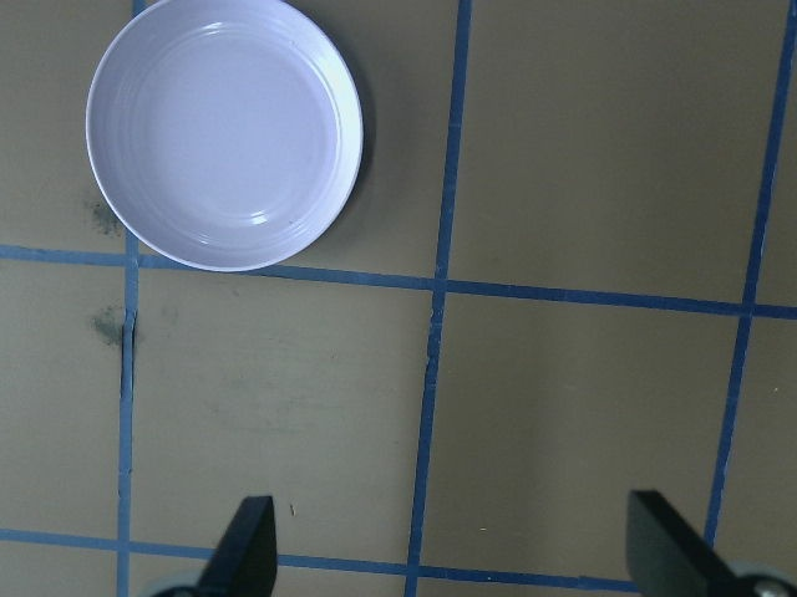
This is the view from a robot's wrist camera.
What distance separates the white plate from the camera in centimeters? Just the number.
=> 43.4
